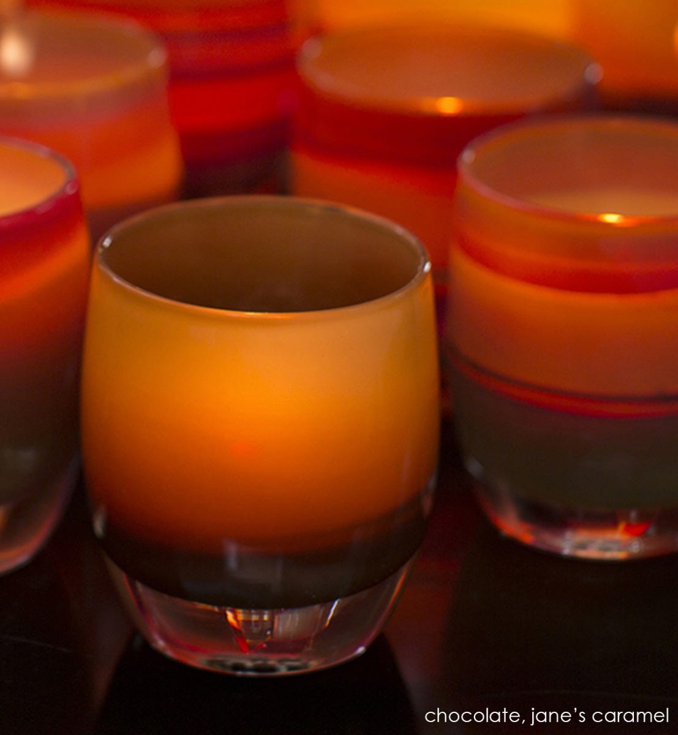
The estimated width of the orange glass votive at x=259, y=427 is 0.080 meters.
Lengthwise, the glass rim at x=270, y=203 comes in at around 0.079 meters.
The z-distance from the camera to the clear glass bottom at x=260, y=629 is 0.412 meters.
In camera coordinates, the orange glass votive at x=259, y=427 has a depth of 0.385 meters.
